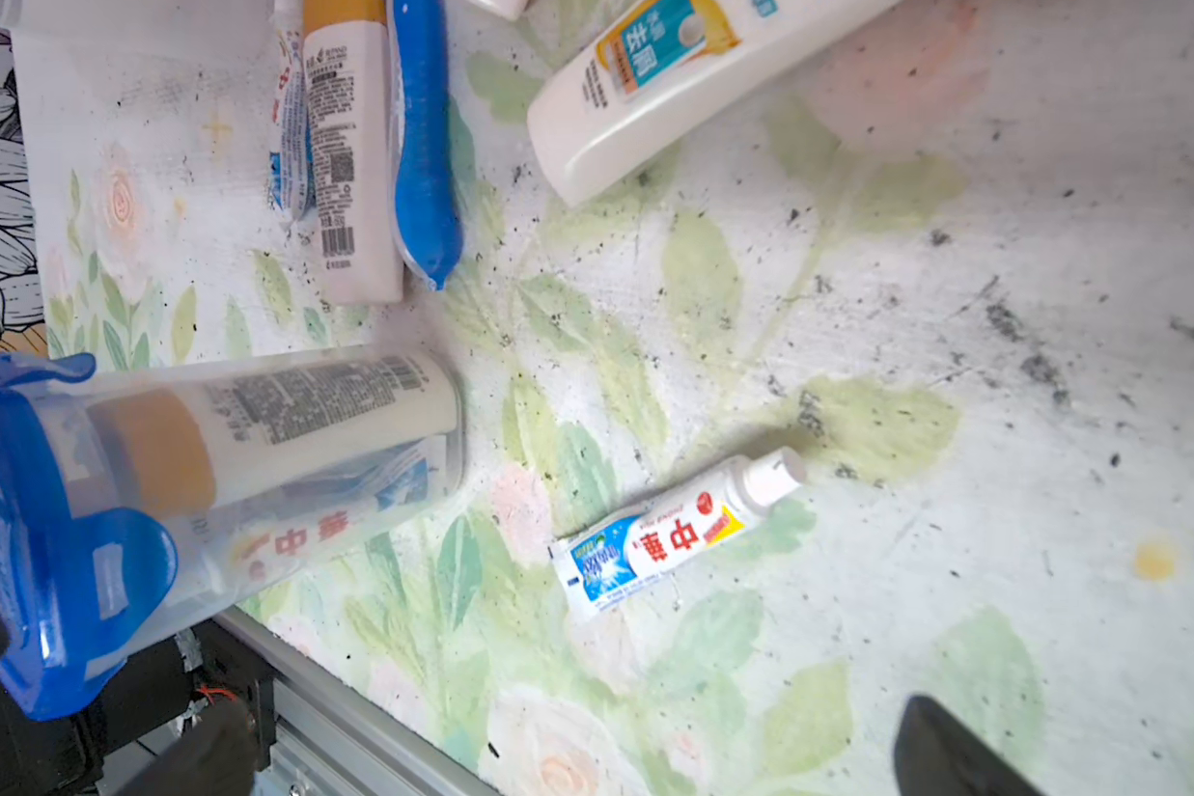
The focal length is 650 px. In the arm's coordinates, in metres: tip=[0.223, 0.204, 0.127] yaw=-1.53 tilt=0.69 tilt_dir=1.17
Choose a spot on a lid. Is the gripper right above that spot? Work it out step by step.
Lid: at (37, 558)
Spot straight below the gripper: (817, 479)
Offset right in the picture ≈ -0.131 m
Offset up in the picture ≈ -0.003 m
Picture right, in the arm's axes = (cos(yaw), sin(yaw)) = (cos(-1.53), sin(-1.53)) = (0.041, -0.999)
Picture up, in the arm's axes = (-sin(yaw), cos(yaw)) = (0.999, 0.041)
Move = offset right · picture right + offset up · picture up = -0.131 · (0.041, -0.999) + (-0.003) · (0.999, 0.041) = (-0.008, 0.131) m
Target = tip + move = (0.223, 0.204) + (-0.008, 0.131) = (0.215, 0.335) m
Distance to move = √((-0.008)² + 0.131²) = 0.131 m
Lined up (within 0.02 m)? 0.131 ≥ 0.02, so no
